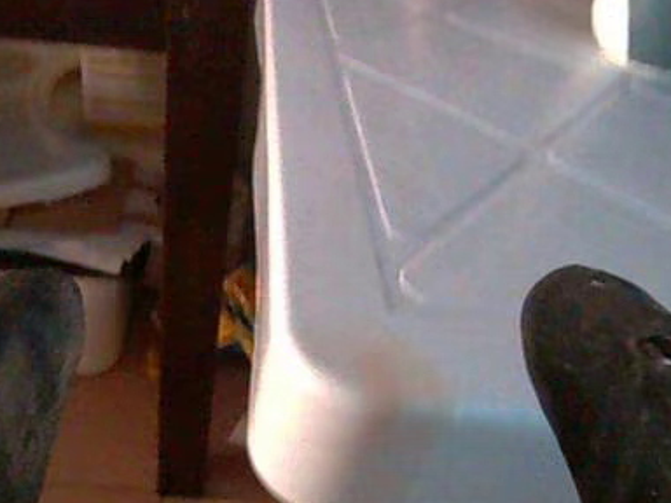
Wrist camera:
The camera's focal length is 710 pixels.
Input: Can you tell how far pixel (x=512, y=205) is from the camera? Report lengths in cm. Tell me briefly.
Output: By my estimate, pixel (x=512, y=205) is 23.4 centimetres from the camera.
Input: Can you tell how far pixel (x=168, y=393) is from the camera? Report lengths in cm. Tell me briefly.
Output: By my estimate, pixel (x=168, y=393) is 77.0 centimetres from the camera.
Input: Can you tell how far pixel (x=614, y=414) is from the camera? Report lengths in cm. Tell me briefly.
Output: By my estimate, pixel (x=614, y=414) is 8.1 centimetres from the camera.
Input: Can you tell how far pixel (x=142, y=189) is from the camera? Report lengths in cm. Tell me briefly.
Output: By my estimate, pixel (x=142, y=189) is 93.6 centimetres from the camera.
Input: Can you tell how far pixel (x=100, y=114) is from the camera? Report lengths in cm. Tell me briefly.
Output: By my estimate, pixel (x=100, y=114) is 97.5 centimetres from the camera.
